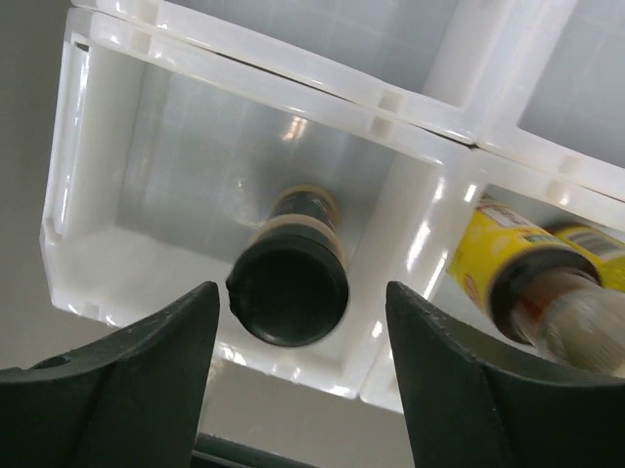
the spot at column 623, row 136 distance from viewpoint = 21.0 centimeters
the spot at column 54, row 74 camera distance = 20.9 centimeters
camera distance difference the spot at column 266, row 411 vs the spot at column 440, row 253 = 12.1 centimeters
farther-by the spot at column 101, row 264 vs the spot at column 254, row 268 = 6.4 centimeters
